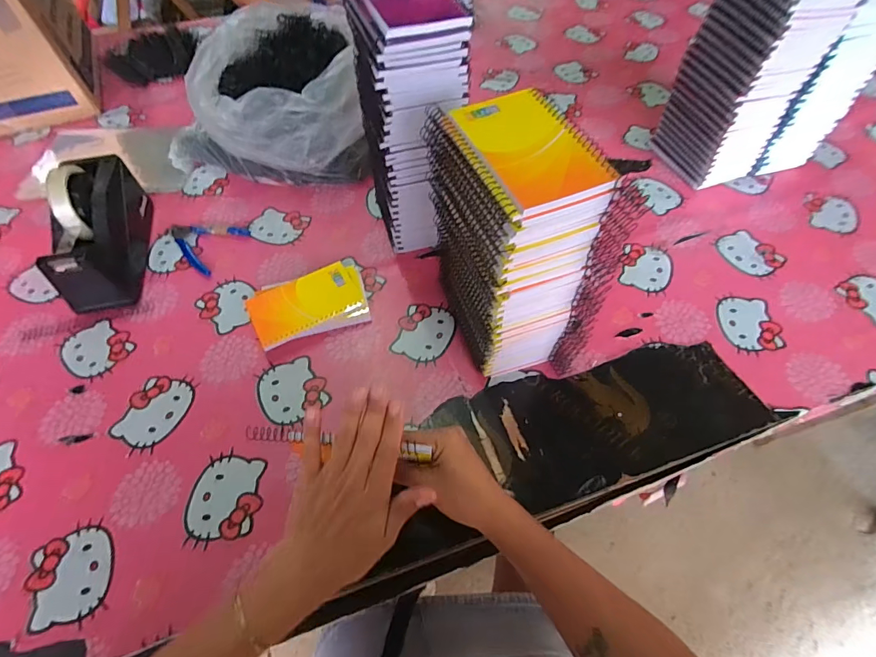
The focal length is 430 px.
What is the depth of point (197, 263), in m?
0.614
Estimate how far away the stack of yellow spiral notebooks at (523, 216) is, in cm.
43.8
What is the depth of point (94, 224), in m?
0.526
